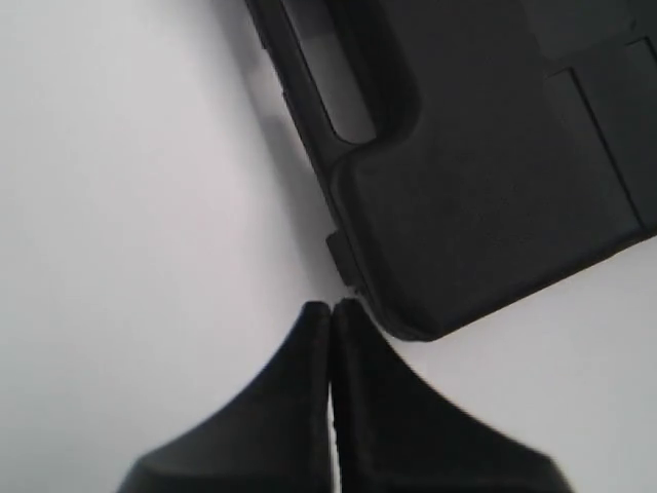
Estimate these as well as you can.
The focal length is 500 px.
Find the distance between the surface at (506, 101) and the camera.
20.9 centimeters

How far is the surface at (73, 184) located from the surface at (198, 344)?
10.1 centimeters

depth from camera for the surface at (75, 275)
24.9 centimeters

